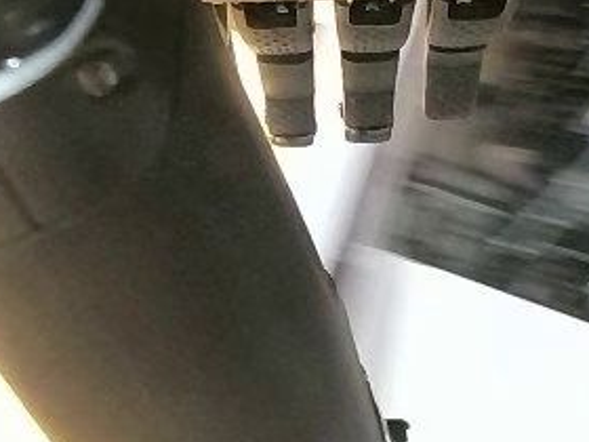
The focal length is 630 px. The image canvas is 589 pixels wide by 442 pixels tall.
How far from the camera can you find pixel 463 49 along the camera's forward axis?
14.8cm

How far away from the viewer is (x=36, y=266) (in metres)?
0.056

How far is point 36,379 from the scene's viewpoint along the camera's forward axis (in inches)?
2.47

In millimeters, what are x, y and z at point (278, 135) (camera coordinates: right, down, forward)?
(-5, -22, 168)

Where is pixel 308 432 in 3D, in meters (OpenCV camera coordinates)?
(0.001, 0.026, 0.076)

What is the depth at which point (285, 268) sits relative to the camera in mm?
68

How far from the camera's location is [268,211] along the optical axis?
0.066 meters

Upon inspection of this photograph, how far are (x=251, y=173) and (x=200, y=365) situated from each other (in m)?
0.020

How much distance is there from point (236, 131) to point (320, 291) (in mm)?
24

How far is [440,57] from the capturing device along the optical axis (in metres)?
0.153

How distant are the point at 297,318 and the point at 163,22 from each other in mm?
34

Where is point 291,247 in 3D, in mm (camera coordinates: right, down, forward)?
(-1, 3, 69)

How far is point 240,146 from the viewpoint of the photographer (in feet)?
0.204

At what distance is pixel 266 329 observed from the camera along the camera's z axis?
0.068 meters

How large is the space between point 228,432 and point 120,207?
0.099ft

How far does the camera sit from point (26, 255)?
0.182 feet
